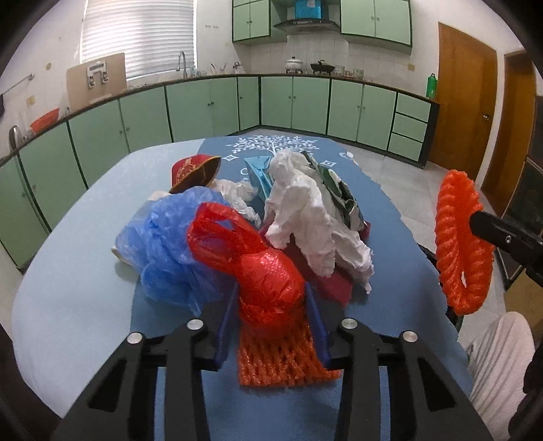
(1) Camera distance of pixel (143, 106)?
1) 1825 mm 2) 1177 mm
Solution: 2)
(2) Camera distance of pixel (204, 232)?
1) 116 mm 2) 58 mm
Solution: 1)
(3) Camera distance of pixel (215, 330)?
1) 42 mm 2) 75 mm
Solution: 2)
